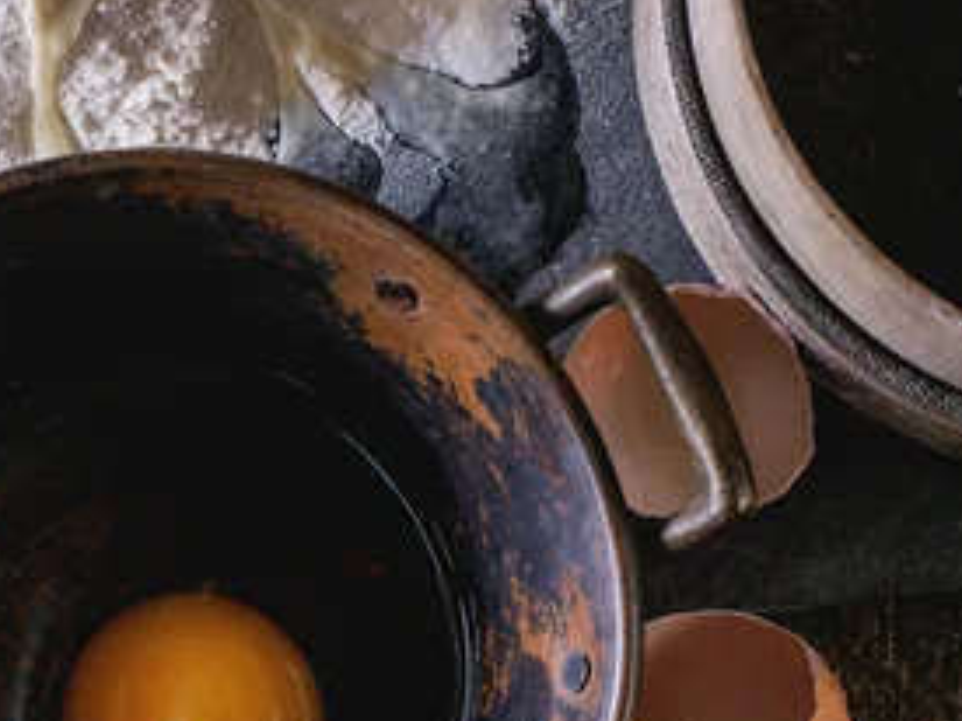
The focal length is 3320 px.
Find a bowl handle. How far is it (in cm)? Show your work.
Pixel: (673, 379)
Opposite edges: (596, 260), (743, 516)
Apparent size = sqrt((743 - 596)^2 + (516 - 260)^2) = 295 px
Actual size ≈ 3.8 cm
Distance from the camera = focal length * actual size / apparent size = 3320 * 3.8 / 295 = 42.8 cm
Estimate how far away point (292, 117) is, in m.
0.515
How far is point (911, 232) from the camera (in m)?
0.493
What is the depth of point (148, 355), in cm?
49.5
